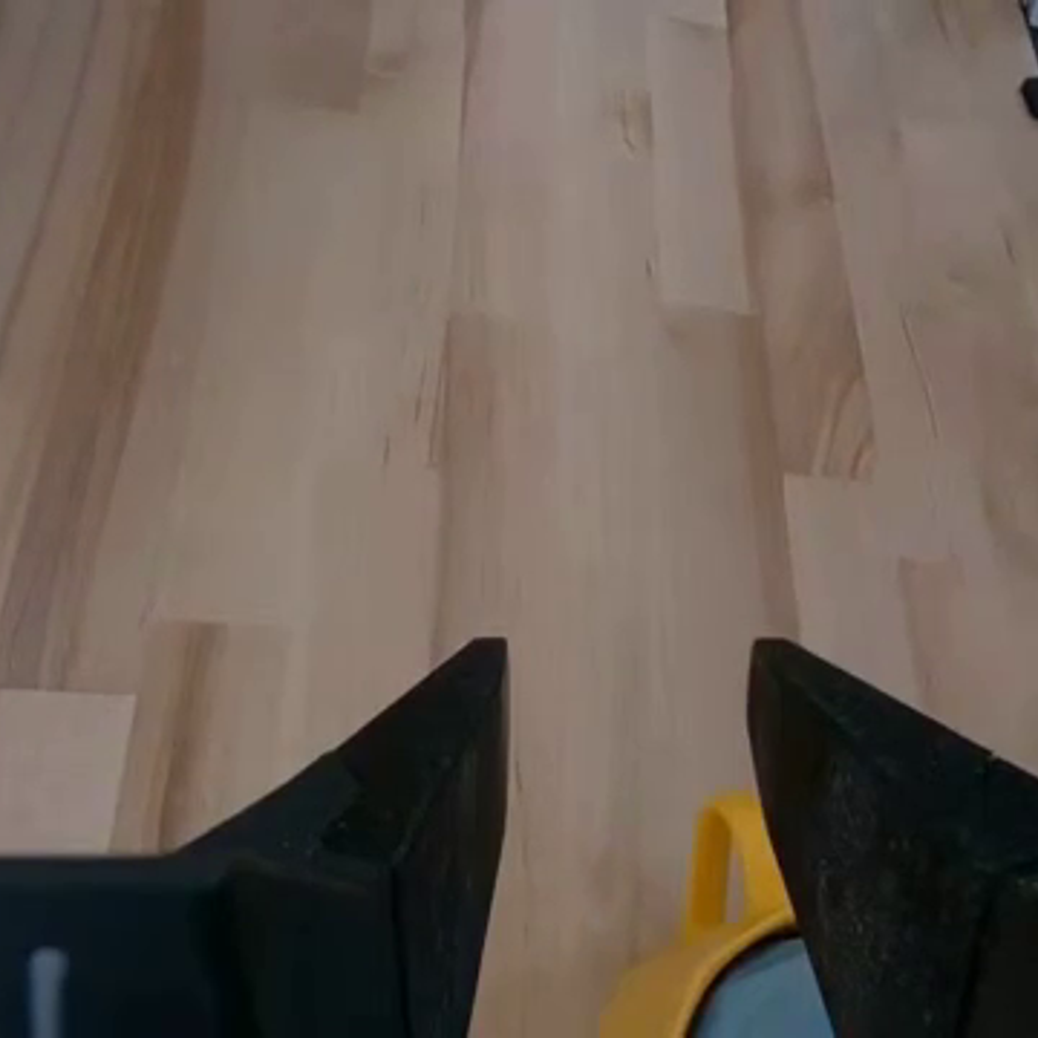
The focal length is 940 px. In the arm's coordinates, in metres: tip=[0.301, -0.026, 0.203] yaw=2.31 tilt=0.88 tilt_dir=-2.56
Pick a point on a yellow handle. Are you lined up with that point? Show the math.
Yellow handle: pixel (730, 826)
Spot straight below the gripper: (470, 916)
Gap right in the image ≈ 0.061 m
Gap up in the image ≈ 0.015 m
Image right, in the arm's axes = (cos(yaw), sin(yaw)) = (cos(2.31), sin(2.31)) = (-0.674, 0.739)
Image up, in the arm's axes = (-sin(yaw), cos(yaw)) = (-0.739, -0.674)
Move = gap right × image right + gap up × image up = 0.061 × (-0.674, 0.739) + 0.015 × (-0.739, -0.674) = (-0.052, 0.035) m
New position = tip + move = (0.301, -0.026) + (-0.052, 0.035) = (0.249, 0.009) m
Length of the move = √((-0.052)² + 0.035²) = 0.063 m
Lined up (within 0.02 m)? 0.063 ≥ 0.02, so no
